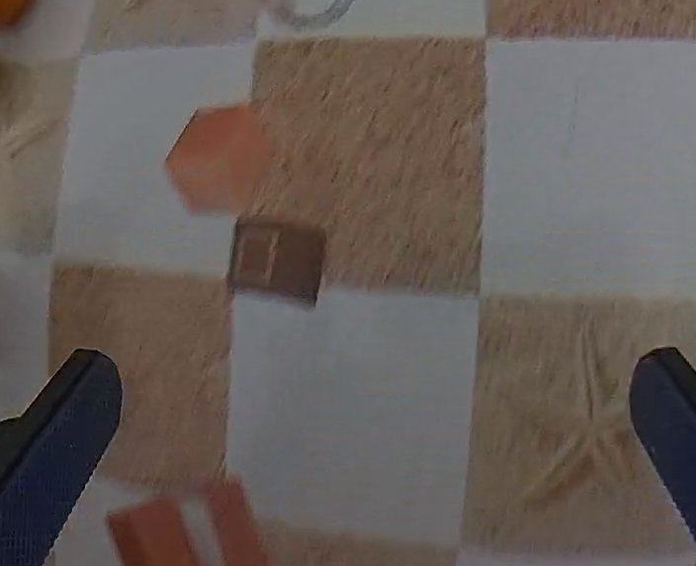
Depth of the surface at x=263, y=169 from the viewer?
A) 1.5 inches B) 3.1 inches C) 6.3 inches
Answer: C
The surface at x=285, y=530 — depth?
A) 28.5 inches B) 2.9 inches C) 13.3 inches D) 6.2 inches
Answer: D
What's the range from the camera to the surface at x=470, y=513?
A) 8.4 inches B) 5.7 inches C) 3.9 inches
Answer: B
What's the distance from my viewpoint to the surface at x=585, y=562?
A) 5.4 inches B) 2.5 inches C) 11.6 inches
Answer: A
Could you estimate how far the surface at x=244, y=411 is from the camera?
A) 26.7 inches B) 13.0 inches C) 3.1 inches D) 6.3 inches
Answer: D
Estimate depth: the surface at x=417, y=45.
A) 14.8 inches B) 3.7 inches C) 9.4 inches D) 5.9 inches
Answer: D
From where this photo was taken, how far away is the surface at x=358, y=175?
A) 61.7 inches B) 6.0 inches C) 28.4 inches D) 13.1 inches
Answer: B
